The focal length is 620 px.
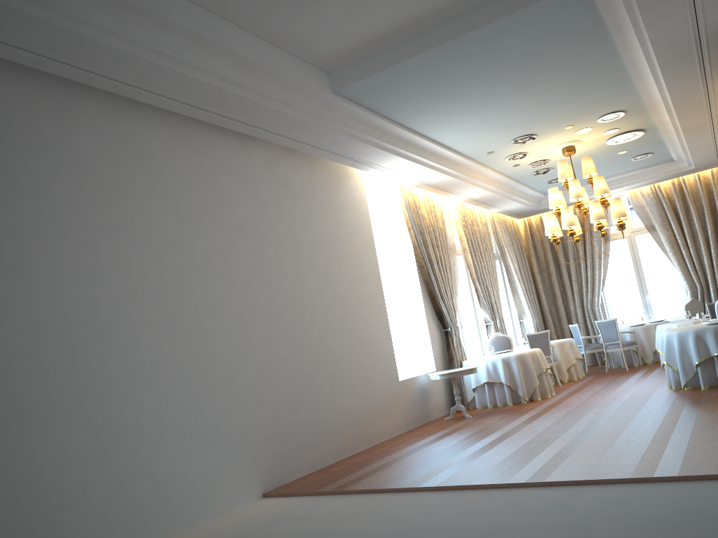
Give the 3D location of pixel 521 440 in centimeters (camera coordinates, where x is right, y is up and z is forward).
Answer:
(186, -196, 712)

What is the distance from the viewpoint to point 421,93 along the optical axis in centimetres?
774

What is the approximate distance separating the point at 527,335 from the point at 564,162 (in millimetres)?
3469

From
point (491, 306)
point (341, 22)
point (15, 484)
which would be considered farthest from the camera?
point (491, 306)

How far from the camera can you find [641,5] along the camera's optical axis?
5.90 m

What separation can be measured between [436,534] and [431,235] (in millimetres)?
7675

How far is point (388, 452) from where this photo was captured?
25.9 feet

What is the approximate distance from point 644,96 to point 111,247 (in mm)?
7693

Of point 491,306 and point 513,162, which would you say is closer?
point 513,162

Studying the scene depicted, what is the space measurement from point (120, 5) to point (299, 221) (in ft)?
12.7

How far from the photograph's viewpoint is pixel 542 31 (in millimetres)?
6657

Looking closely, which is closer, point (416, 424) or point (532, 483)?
point (532, 483)

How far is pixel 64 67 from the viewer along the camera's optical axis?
522 cm

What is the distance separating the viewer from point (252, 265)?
23.9 feet

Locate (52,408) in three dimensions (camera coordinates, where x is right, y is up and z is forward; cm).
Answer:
(-241, -110, 488)

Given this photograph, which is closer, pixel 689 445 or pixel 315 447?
pixel 689 445

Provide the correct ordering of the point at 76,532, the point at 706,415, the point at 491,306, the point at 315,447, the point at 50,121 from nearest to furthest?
1. the point at 76,532
2. the point at 50,121
3. the point at 706,415
4. the point at 315,447
5. the point at 491,306

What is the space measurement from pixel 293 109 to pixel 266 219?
1427mm

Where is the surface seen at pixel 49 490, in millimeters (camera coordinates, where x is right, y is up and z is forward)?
(-2351, -1686, 4723)

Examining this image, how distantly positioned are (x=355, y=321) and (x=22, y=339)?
16.0 feet

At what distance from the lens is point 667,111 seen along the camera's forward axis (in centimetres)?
954

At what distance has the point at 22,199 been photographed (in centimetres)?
505

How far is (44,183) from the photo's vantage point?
5.25 m
